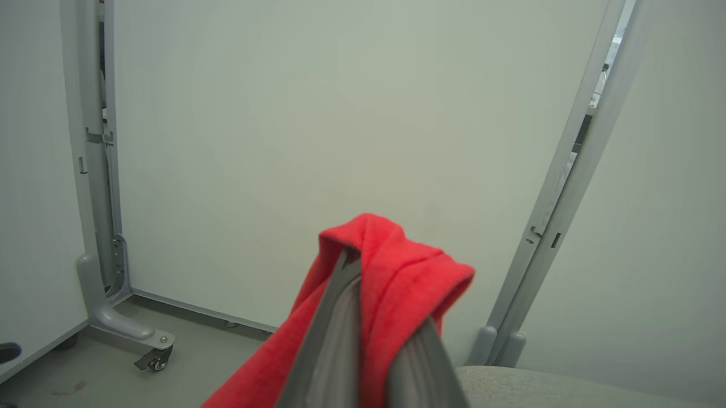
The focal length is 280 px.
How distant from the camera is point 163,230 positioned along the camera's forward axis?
69.4cm

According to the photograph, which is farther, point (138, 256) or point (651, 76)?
point (138, 256)

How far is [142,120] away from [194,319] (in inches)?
22.13

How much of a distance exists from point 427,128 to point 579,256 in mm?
429

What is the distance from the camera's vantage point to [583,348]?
2.102 ft

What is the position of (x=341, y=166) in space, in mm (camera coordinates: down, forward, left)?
(-79, 598, 44)

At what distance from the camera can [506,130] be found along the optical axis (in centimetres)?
54.2

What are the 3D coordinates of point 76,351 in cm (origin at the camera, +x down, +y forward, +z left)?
(35.8, 63.0, 69.1)

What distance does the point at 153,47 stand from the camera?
0.563 m

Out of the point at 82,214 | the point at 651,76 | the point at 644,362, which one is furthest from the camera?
the point at 644,362

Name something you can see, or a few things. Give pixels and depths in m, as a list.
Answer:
- cloth [397, 272]: 0.076 m

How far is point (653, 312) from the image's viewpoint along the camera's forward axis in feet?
1.953

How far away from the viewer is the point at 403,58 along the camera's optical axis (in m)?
0.519

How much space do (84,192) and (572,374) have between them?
1193 millimetres

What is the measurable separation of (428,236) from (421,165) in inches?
6.30

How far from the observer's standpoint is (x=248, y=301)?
0.722 metres

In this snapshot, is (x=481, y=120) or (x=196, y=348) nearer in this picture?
(x=481, y=120)

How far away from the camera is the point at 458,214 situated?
598 mm
